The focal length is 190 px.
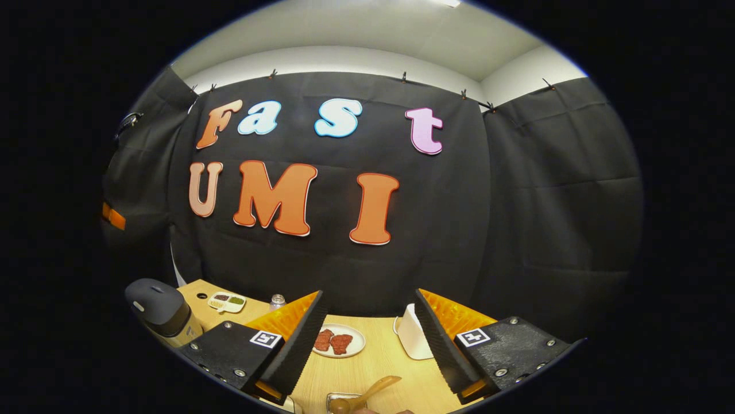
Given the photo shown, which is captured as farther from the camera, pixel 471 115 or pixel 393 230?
pixel 471 115

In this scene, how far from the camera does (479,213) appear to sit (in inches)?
30.48

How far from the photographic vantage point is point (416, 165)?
0.732m

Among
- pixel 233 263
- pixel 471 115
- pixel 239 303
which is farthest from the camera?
pixel 471 115

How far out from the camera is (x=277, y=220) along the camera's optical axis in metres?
0.664

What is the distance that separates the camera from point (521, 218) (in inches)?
24.54

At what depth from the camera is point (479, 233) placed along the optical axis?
2.530 ft

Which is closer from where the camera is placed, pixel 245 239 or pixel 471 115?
pixel 245 239

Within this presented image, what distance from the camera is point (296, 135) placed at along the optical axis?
2.194 ft

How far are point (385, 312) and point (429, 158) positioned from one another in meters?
0.790

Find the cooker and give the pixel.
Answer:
(158, 307)

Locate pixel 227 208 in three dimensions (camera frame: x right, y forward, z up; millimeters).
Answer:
(-611, 631, 16)

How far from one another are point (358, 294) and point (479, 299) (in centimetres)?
60.0

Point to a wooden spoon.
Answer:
(367, 394)

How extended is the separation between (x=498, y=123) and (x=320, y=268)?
1.280 meters

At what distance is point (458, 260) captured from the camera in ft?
2.455

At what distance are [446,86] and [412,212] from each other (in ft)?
3.691

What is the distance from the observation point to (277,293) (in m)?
0.658

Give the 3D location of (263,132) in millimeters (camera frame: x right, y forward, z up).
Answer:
(-462, 650, 396)
